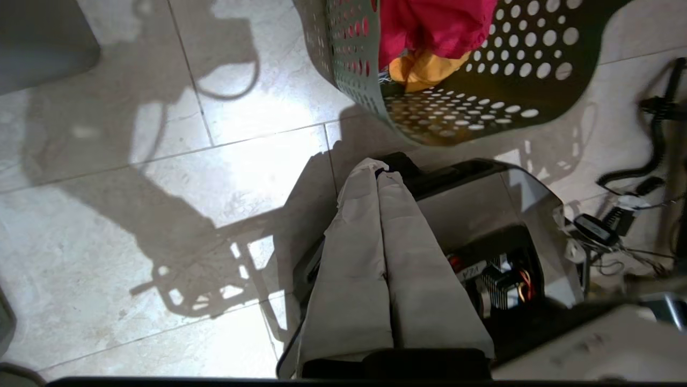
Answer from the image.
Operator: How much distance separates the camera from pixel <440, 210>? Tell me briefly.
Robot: The depth is 53.3 centimeters.
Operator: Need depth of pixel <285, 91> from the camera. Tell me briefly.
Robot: It's about 68.3 centimeters away.
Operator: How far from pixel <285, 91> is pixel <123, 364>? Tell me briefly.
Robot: Just about 61.6 centimeters.
